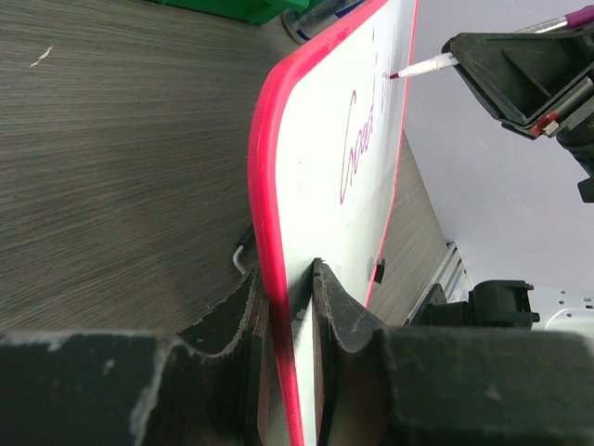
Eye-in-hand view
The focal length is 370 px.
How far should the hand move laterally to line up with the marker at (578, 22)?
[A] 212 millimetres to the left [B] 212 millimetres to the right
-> B
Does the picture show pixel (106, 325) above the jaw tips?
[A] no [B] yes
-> A
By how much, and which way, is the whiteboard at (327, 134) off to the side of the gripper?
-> 15 millimetres to the right
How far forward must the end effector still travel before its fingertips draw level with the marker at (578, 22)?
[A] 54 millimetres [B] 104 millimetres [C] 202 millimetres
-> C
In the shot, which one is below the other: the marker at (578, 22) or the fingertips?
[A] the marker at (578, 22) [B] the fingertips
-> B
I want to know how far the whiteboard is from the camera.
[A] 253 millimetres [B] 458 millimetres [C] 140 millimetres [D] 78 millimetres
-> C
